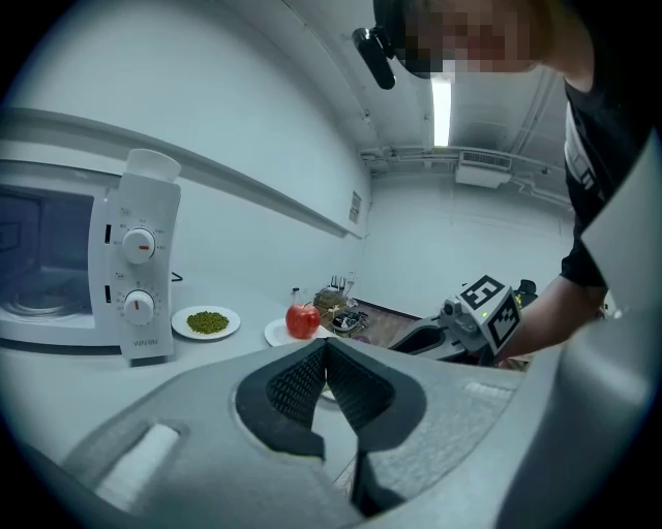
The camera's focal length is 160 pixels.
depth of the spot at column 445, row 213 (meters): 2.6
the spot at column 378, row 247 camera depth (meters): 3.2
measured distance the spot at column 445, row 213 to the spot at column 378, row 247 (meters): 1.5
